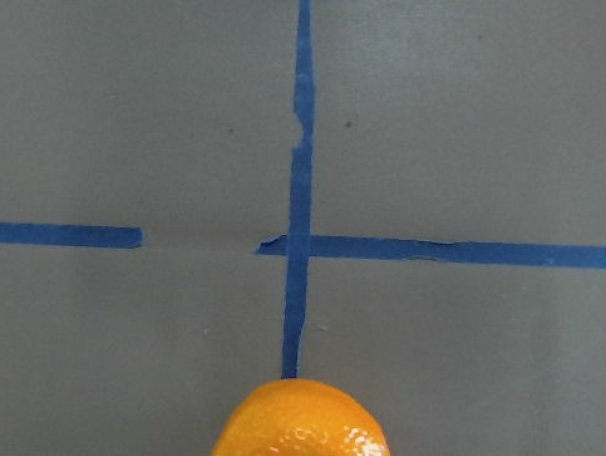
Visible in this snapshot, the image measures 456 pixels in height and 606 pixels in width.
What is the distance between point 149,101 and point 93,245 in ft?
0.239

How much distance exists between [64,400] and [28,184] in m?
0.102

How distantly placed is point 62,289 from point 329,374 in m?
0.129

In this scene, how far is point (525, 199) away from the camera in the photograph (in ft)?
0.876

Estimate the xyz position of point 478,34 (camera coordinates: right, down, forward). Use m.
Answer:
(0.082, -0.090, 0.275)

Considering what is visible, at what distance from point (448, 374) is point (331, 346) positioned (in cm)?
5.3

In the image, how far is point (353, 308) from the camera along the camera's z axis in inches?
10.35

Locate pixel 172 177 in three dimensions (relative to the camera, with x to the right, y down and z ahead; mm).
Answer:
(-61, -23, 270)

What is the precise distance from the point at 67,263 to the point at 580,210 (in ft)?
0.777

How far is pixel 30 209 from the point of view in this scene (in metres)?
0.270

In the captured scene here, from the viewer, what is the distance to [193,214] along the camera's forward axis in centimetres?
26.8

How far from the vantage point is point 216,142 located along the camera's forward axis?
0.891 ft

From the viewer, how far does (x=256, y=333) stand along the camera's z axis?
0.860 feet

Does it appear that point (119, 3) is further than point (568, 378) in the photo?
Yes

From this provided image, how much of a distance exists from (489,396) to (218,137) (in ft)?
0.557

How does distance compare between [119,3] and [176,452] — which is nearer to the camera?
[176,452]

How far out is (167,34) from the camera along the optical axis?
277mm

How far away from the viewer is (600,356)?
10.22 inches

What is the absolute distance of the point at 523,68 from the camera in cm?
27.3

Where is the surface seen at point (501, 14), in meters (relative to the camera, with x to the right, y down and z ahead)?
(0.093, -0.100, 0.276)
